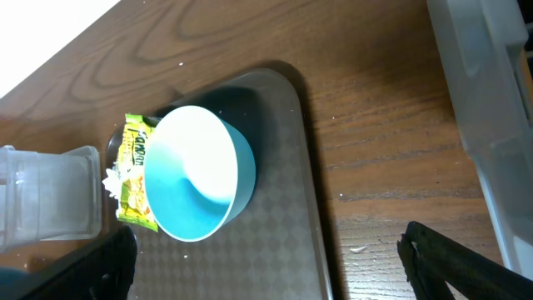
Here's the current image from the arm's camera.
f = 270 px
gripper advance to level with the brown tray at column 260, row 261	11.1 centimetres
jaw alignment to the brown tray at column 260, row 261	0.4 centimetres left, 12.6 centimetres down
